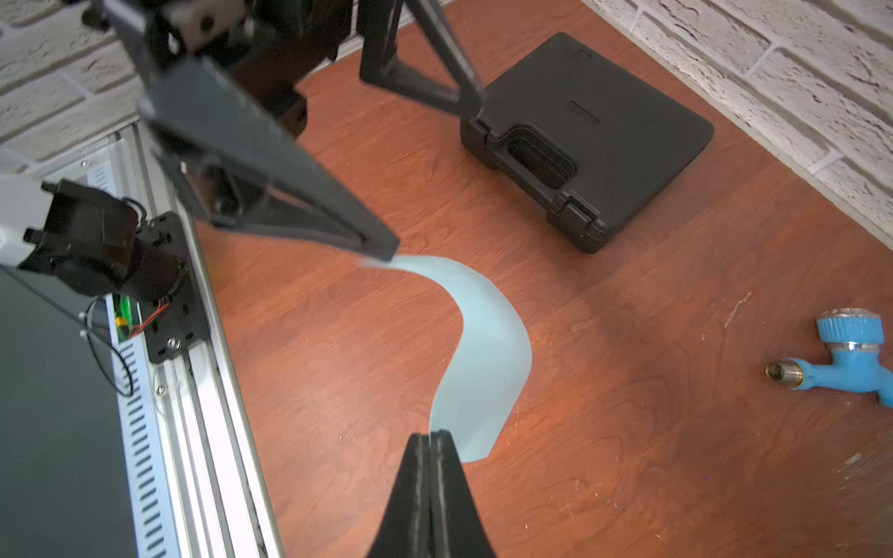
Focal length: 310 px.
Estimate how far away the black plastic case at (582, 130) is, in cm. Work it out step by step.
True span ≈ 22.3 cm
Endpoints: (512, 67), (654, 195)
Span in the image = √((654 − 512)² + (195 − 67)²) = 191 px
Distance from the camera = focal length × true span ÷ span in the image = 310 × 22.3 ÷ 191 = 36.2 cm
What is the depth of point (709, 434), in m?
0.307
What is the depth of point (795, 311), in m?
0.337
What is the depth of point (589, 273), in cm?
37.0
